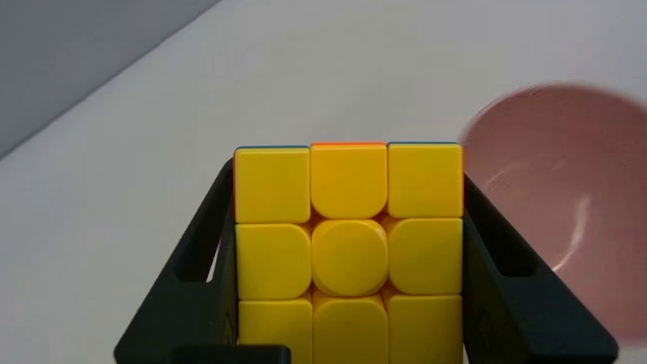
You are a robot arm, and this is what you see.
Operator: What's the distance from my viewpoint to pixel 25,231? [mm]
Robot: 294
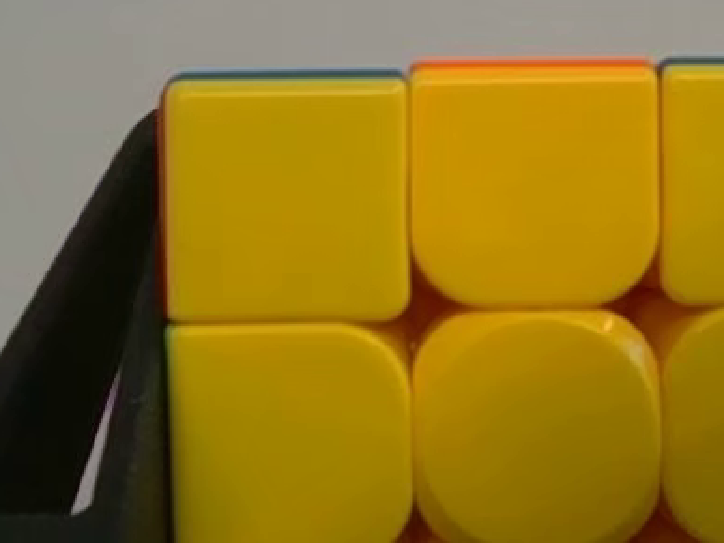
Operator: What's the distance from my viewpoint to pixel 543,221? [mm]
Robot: 97
